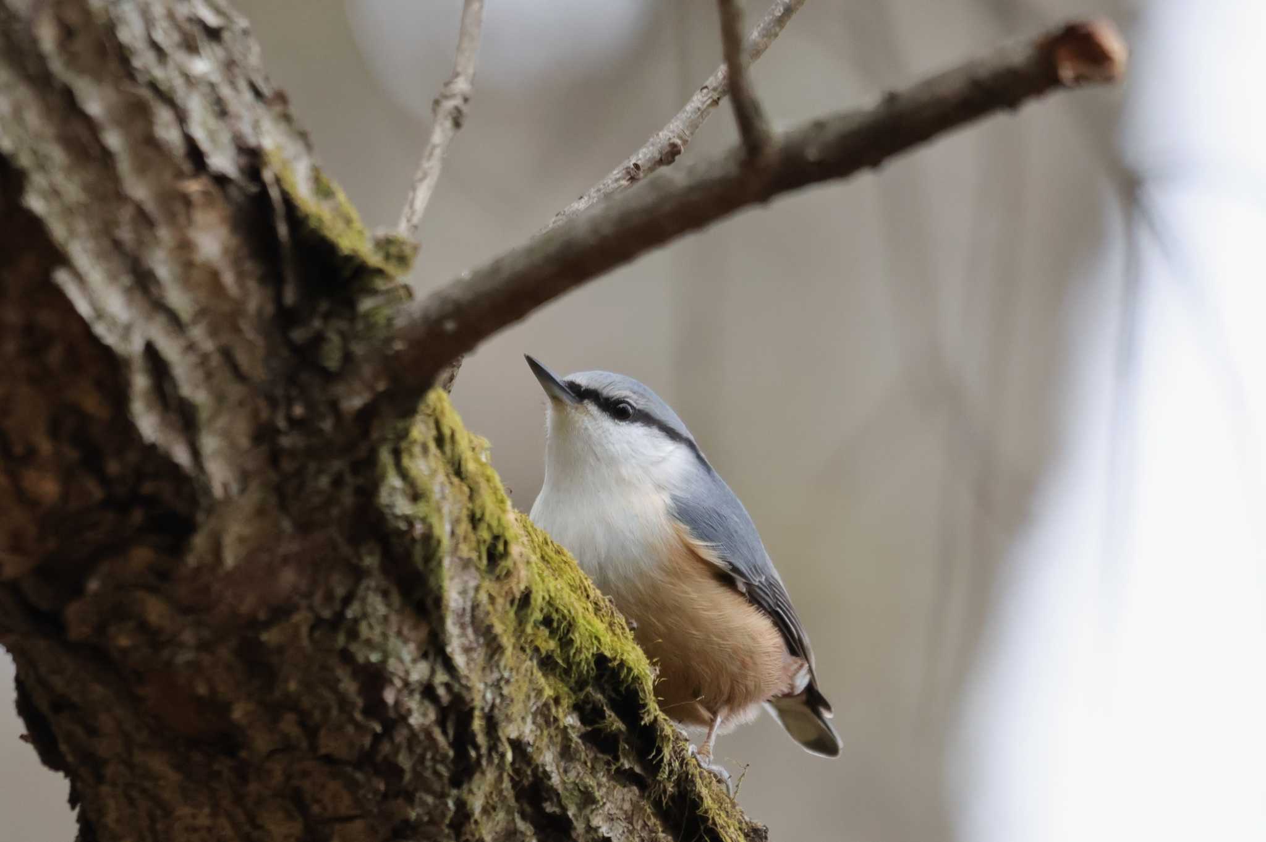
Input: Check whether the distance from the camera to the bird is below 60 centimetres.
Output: yep
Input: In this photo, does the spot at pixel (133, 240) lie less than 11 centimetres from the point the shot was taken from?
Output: nope
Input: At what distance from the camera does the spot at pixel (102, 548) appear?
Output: 21.3 centimetres
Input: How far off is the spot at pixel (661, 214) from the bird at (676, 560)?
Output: 16.8 centimetres
